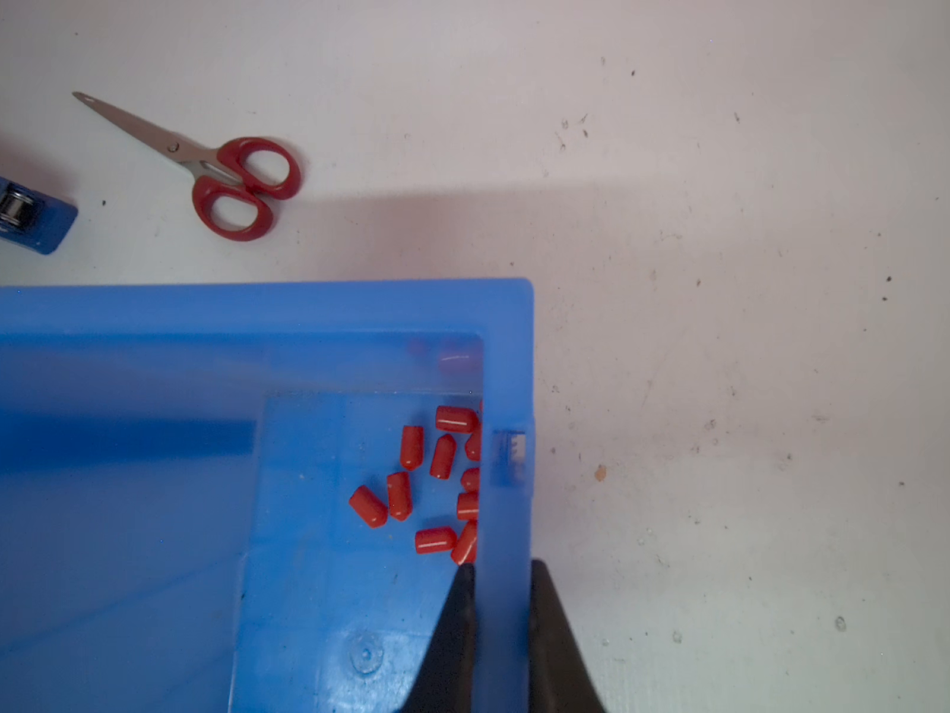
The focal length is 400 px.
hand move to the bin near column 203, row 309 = 0.081 m left / 0.051 m up / 0.036 m forward
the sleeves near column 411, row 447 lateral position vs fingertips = 0.049 m left
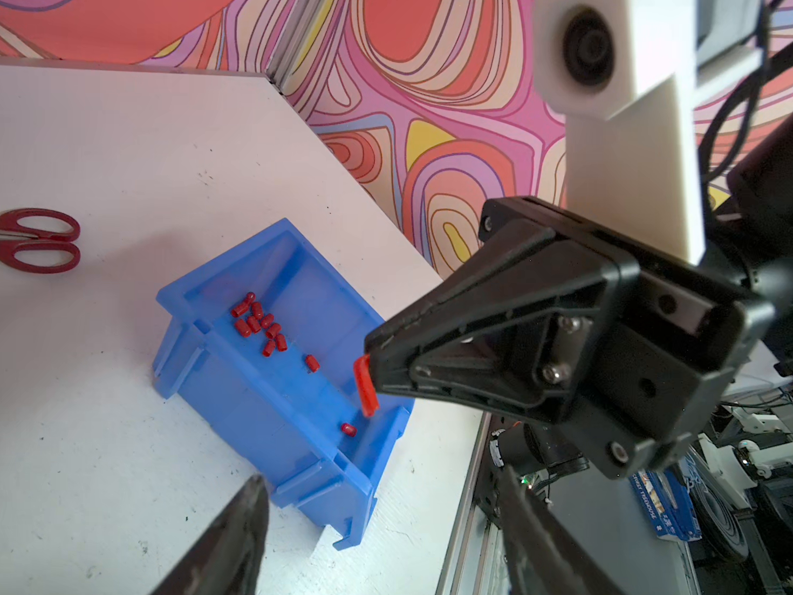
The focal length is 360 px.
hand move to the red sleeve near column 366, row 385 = 0.005 m left / 0.004 m up / 0.035 m forward
